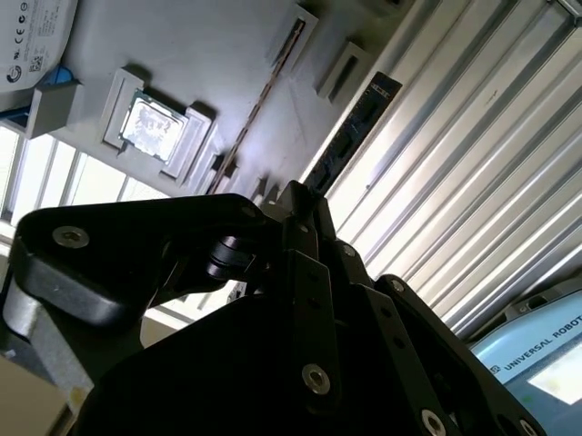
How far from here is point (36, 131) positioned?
0.217m

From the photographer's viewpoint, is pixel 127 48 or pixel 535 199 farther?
pixel 535 199

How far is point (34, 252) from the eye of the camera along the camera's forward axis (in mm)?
66

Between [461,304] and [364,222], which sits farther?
[461,304]

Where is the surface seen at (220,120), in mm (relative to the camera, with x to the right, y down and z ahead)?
(-47, -66, 243)

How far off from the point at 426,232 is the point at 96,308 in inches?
10.49

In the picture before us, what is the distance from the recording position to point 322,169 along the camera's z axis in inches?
5.89

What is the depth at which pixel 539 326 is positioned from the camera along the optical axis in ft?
0.939

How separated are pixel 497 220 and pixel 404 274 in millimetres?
86

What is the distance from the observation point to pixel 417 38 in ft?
0.735

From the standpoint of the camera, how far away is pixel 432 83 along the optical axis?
236 millimetres

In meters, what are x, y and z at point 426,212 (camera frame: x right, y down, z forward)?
(0.107, -0.004, 0.281)

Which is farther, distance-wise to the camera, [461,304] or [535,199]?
[461,304]

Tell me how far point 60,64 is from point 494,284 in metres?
0.371

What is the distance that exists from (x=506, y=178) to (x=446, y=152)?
53 mm

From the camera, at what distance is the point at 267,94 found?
23.5 centimetres

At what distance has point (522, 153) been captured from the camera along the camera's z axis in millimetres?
257

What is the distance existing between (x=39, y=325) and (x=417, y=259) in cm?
28.0

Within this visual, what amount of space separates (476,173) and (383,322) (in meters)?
0.222

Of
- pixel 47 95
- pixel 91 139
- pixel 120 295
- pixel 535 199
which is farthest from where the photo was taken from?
pixel 535 199

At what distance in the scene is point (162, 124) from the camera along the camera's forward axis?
23.5cm

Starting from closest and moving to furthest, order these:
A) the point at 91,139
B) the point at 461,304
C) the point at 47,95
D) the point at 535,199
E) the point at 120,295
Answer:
the point at 120,295 → the point at 47,95 → the point at 91,139 → the point at 535,199 → the point at 461,304

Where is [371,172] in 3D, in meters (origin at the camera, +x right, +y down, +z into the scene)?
(0.060, -0.034, 0.267)
